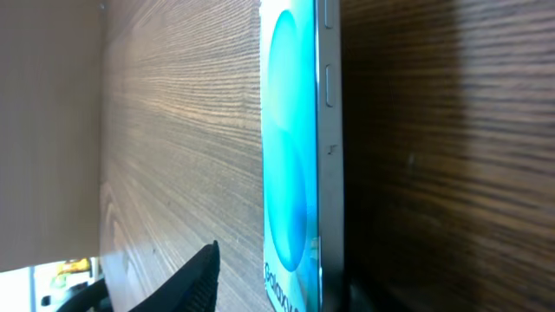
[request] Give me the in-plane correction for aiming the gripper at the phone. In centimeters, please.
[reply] 0.7 cm to the right / 7.2 cm up
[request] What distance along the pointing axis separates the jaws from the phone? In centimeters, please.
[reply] around 1.6 cm
